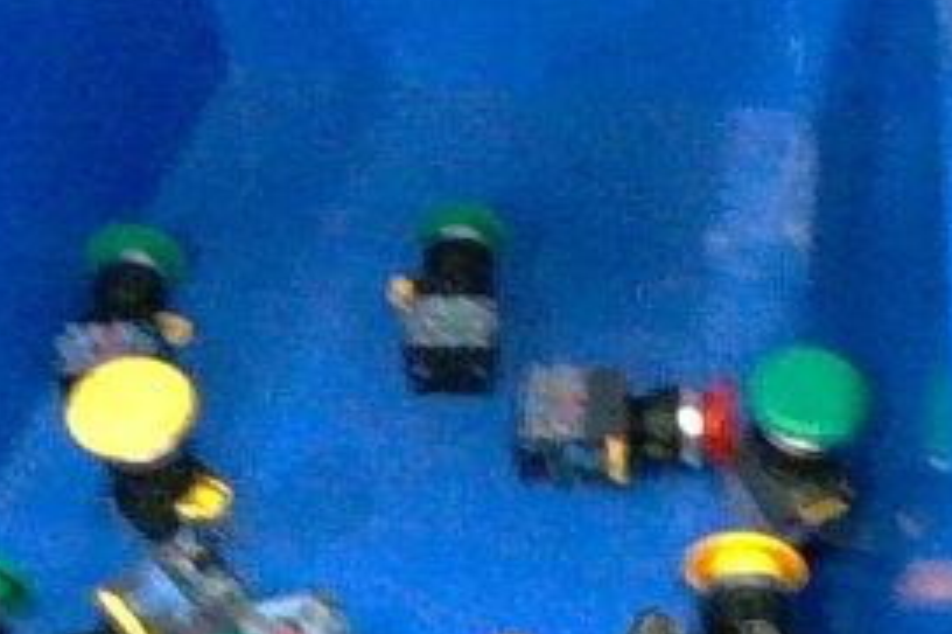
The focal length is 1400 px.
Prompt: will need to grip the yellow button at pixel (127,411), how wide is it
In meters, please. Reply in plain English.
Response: The span of the yellow button at pixel (127,411) from edge to edge is 0.042 meters.

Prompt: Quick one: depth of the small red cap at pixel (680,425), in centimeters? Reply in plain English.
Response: In this image, the depth of the small red cap at pixel (680,425) is roughly 49.1 centimeters.

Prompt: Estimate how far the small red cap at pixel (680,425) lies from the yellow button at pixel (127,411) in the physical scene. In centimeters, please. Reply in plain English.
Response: The distance separating the yellow button at pixel (127,411) and the small red cap at pixel (680,425) is roughly 18.8 centimeters.

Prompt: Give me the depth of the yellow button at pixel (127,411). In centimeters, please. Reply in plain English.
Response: The yellow button at pixel (127,411) has a depth from the camera of 46.6 centimeters.

